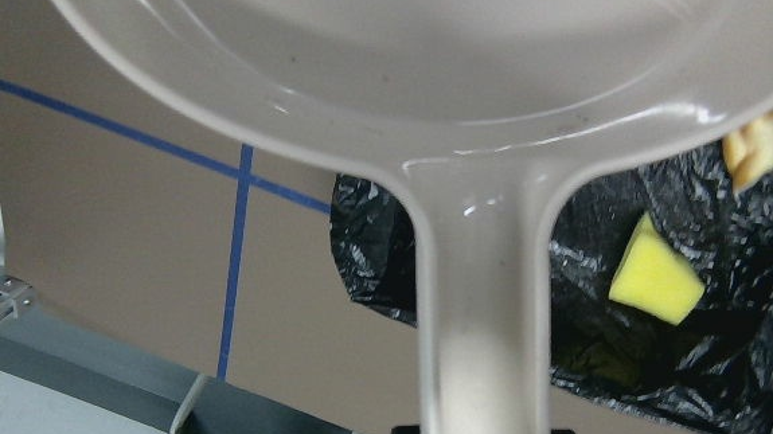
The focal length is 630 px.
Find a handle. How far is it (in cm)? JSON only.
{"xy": [479, 217], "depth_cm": 15.2}
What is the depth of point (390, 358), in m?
0.592
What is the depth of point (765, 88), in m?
0.153
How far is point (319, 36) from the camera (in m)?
0.196
